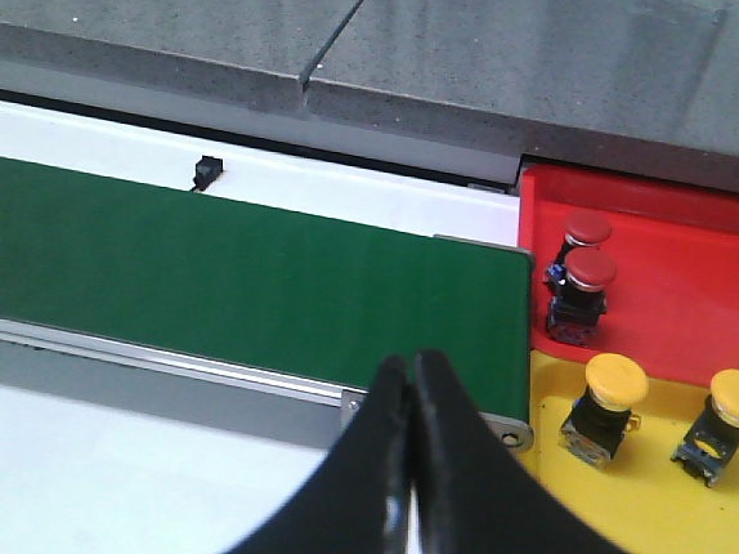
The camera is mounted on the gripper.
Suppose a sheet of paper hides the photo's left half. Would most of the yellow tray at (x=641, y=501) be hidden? no
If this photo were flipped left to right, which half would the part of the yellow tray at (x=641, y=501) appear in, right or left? left
